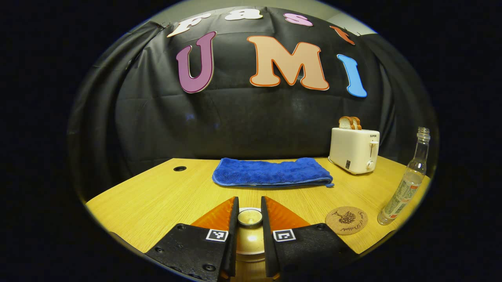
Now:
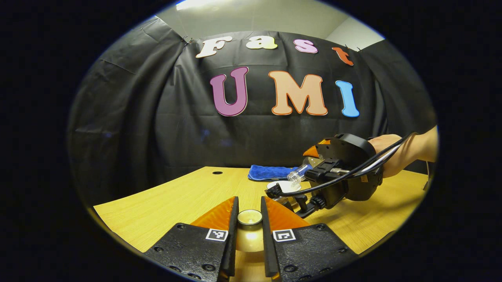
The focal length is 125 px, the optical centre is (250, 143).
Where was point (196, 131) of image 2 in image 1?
[158, 115]
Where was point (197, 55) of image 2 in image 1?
[169, 35]
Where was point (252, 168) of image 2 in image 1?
[221, 163]
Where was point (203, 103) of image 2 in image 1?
[167, 82]
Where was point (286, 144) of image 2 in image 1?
[272, 128]
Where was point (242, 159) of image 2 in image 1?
[214, 149]
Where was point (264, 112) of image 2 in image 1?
[240, 84]
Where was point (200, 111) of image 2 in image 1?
[163, 90]
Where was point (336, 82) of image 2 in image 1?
[338, 55]
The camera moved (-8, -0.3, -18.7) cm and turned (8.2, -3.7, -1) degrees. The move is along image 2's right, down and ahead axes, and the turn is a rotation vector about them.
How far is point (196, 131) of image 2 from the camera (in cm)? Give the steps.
In image 1: (158, 115)
Lens distortion: too large to triangulate
Estimated depth ≈ 70.2 cm
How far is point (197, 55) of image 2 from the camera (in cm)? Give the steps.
In image 1: (169, 35)
Lens distortion: too large to triangulate
Estimated depth ≈ 67.5 cm
